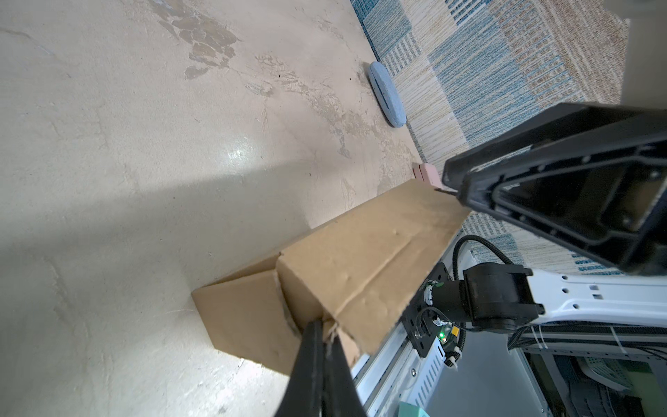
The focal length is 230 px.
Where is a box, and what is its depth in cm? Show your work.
Position in the image: (346, 277)
Opposite edges: (315, 228), (377, 348)
Apparent span = √((377 - 315)² + (348 - 228)²) = 135 px
Actual span ≈ 5.6 cm
Depth = focal length × actual span / apparent span = 230 × 5.6 / 135 = 9.5 cm
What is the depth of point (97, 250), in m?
0.176
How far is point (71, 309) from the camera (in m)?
0.159
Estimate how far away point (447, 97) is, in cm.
61.5
